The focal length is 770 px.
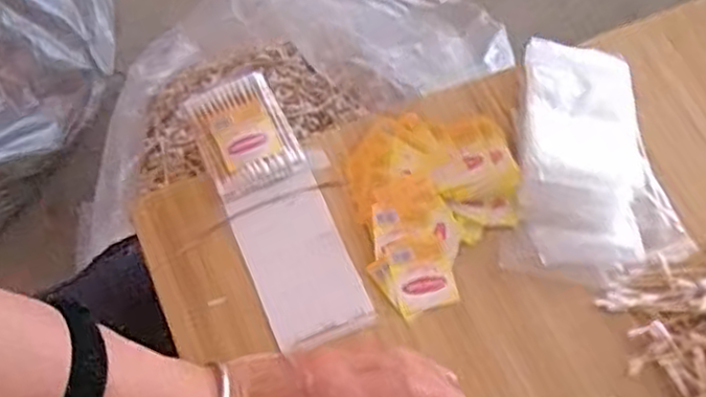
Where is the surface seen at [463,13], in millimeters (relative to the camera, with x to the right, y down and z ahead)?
(130, -223, 932)

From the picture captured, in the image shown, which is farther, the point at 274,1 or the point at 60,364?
the point at 274,1

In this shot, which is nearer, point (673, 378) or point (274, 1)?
point (673, 378)

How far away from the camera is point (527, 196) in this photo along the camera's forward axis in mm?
499

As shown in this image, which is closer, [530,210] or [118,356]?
[118,356]

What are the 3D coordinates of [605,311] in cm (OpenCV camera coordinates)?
(14.6, 6.5, 48.6)

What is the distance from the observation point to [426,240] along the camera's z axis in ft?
1.602

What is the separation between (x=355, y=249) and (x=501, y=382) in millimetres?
112

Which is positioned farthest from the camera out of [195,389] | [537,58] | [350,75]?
[350,75]

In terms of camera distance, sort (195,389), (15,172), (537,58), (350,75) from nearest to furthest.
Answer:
(195,389), (537,58), (15,172), (350,75)

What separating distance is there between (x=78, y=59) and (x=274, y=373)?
0.656 meters

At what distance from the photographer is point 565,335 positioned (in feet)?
1.575

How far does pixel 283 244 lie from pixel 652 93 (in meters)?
0.274

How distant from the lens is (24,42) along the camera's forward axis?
88.4 centimetres

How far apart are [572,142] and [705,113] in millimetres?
107

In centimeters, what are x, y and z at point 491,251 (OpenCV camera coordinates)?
(8.2, 3.1, 49.2)

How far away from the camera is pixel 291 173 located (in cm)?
49.0

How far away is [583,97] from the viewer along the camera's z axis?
1.725 ft

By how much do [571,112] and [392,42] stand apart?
1.455 feet

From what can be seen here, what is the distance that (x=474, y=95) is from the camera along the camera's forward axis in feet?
1.751

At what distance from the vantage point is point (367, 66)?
0.939 metres

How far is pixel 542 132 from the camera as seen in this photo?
51.1 cm

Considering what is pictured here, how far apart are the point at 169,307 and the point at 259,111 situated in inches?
5.35
